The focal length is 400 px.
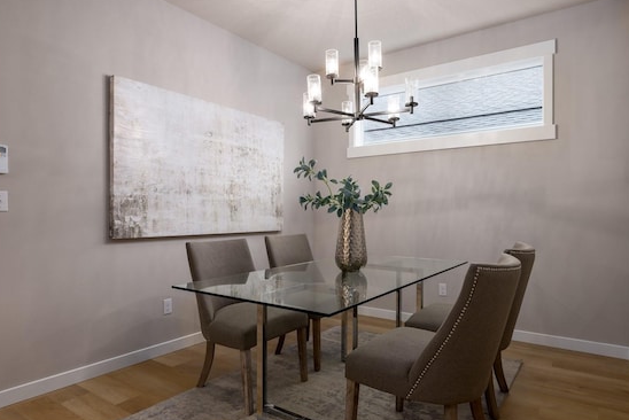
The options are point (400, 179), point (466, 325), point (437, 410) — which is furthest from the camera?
point (400, 179)

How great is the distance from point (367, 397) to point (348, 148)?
272 cm

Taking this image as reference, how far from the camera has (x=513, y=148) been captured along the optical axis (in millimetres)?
3436

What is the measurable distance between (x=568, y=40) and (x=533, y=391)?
8.87 ft

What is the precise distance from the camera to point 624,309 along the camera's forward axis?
299cm

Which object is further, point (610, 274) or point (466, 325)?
point (610, 274)

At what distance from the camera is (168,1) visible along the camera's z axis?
10.2ft

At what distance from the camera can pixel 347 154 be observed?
4363 millimetres

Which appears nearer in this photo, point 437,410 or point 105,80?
point 437,410

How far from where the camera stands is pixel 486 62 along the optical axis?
3581mm

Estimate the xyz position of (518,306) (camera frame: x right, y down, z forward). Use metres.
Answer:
(1.07, 0.51, 2.08)

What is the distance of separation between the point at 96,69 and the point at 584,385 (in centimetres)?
378

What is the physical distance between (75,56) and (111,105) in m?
0.34

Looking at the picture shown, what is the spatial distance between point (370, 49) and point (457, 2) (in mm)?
1407

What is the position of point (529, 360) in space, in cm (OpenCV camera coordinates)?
(159, 111, 291)

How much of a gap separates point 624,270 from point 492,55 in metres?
2.05

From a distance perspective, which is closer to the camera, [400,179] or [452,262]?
[452,262]

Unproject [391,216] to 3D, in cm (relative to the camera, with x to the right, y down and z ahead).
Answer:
(79, 7, 407)

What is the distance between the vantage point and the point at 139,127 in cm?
287

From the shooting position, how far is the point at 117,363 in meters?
2.74

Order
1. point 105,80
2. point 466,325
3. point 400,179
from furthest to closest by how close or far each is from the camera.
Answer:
point 400,179, point 105,80, point 466,325

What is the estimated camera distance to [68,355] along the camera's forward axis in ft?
8.18

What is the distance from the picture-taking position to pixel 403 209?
4.00m
